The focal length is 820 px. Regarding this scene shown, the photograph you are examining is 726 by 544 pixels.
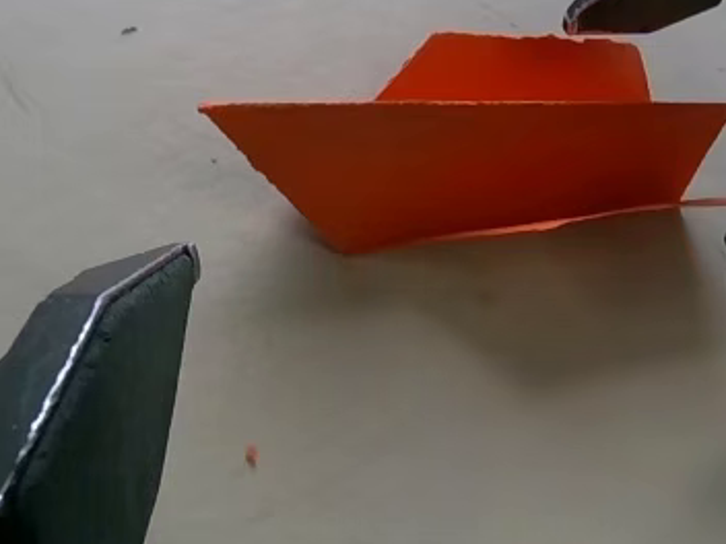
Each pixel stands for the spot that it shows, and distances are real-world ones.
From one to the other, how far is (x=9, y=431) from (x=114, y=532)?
0.017m

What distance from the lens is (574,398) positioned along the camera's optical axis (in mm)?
183

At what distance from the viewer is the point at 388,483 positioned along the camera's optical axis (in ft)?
0.532

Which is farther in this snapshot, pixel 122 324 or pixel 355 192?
pixel 355 192

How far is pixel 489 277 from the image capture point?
0.197 metres

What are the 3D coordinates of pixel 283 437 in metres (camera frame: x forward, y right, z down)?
(0.162, -0.015, 0.032)

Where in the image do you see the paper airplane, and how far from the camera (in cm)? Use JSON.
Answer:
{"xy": [471, 157], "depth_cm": 18.0}

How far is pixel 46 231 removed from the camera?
17.2 cm

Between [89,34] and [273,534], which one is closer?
[273,534]

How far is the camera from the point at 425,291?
19.0 cm

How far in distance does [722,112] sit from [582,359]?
0.237 ft

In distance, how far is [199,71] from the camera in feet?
0.682

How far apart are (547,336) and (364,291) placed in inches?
1.77

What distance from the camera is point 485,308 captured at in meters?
0.192

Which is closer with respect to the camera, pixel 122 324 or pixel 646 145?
pixel 122 324

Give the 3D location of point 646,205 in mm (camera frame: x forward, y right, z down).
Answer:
(222, 79, -19)

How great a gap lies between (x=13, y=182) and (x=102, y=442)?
119 mm

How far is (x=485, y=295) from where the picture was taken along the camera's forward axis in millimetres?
194
